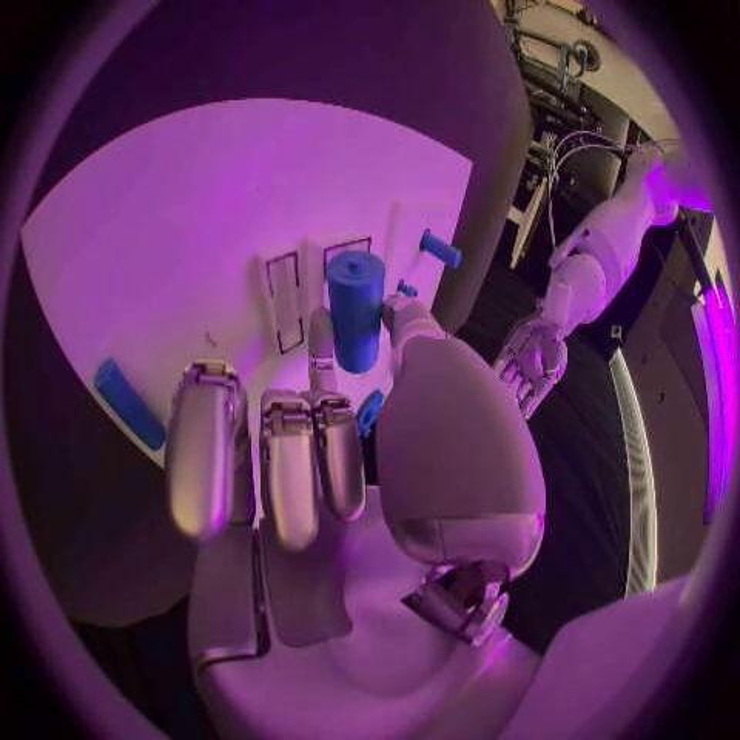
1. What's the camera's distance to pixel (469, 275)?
Approx. 45.1 cm.
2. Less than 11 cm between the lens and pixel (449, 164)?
No.
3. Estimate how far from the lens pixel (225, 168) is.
Approx. 6.5 cm.
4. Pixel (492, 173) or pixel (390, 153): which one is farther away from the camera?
Pixel (492, 173).
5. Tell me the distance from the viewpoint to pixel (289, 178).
Approx. 9.0 cm.
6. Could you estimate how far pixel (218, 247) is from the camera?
Approx. 8.3 cm.
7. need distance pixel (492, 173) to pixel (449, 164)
Approx. 19.6 cm.
